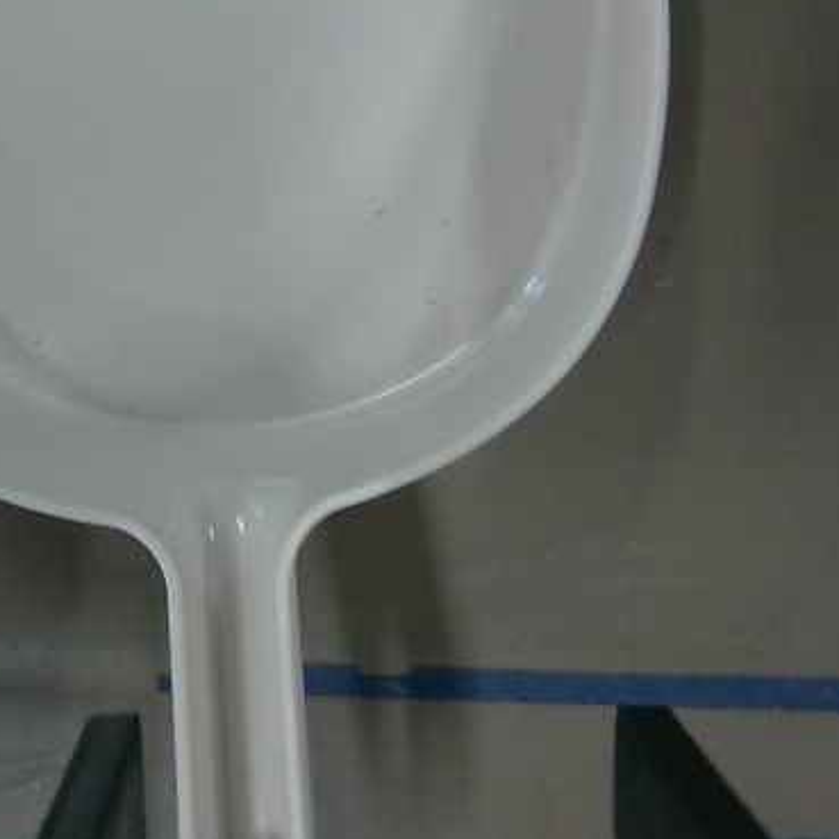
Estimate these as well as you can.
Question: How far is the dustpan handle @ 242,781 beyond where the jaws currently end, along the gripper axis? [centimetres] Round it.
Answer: ~8 cm.

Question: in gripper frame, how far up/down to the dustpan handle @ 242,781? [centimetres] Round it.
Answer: Down: 4 cm.

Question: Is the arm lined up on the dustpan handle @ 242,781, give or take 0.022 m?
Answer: No.

